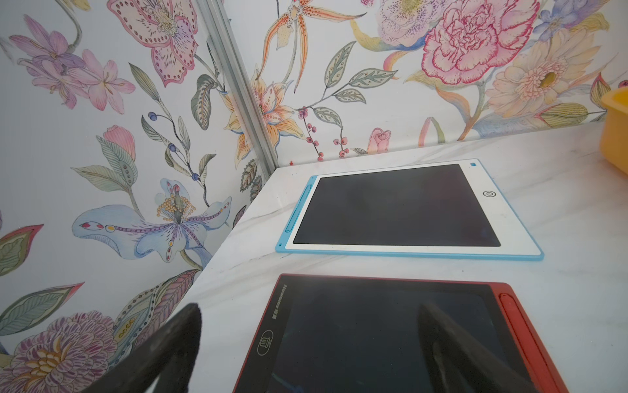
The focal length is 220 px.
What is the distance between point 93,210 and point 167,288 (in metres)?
0.138

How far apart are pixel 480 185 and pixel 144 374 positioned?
0.361 meters

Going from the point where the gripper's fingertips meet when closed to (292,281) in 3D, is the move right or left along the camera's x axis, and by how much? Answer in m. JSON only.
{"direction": "left", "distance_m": 0.021}

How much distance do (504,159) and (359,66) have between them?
287mm

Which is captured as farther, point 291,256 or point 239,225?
point 239,225

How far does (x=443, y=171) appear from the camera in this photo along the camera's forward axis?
34.0cm

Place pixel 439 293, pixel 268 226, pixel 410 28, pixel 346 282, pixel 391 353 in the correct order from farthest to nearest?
1. pixel 410 28
2. pixel 268 226
3. pixel 346 282
4. pixel 439 293
5. pixel 391 353

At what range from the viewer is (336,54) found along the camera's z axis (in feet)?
1.411

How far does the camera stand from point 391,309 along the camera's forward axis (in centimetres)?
19.7

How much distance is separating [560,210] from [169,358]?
1.172 feet

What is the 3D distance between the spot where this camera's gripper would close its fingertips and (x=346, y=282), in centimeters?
14.6

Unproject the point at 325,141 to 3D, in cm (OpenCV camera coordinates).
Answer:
(3.5, -11.2, 52.8)

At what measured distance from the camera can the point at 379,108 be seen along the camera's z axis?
0.459 m

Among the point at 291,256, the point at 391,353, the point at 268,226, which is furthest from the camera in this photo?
the point at 268,226

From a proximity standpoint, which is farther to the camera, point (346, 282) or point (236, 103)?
point (236, 103)

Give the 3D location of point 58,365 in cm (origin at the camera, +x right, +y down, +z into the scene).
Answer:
(-24.9, 16.1, 21.7)

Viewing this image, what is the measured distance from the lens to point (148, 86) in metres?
0.324

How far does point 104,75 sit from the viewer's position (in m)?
0.275

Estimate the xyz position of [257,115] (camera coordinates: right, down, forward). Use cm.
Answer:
(-12.7, -17.0, 52.6)

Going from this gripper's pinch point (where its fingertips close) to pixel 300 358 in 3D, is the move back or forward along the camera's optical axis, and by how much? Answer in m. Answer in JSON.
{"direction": "forward", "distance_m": 0.090}

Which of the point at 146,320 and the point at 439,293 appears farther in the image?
the point at 146,320

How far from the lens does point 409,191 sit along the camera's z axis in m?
0.324

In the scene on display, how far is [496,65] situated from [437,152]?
16.1 centimetres

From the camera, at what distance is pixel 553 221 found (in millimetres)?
227

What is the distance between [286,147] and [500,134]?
1.487 feet

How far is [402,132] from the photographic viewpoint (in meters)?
0.470

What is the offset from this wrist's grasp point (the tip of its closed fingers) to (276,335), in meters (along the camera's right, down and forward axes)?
(-0.032, 0.075, 0.110)
